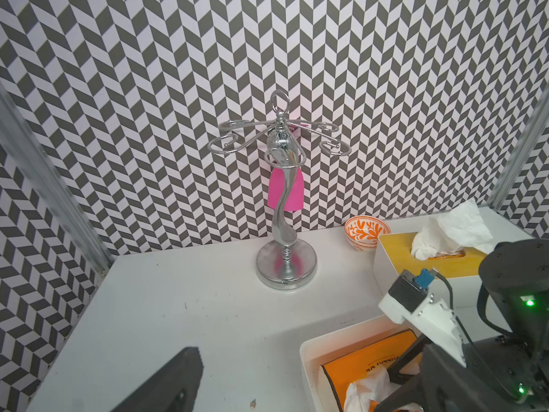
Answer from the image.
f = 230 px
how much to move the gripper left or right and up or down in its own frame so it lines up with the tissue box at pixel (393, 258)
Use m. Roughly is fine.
It's 0.18 meters right and 0.17 meters down.
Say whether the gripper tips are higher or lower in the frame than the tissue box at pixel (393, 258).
The gripper tips are lower in the frame.
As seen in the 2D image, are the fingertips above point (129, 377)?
Yes.
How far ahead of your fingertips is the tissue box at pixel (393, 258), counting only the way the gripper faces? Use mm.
Around 308 millimeters forward.
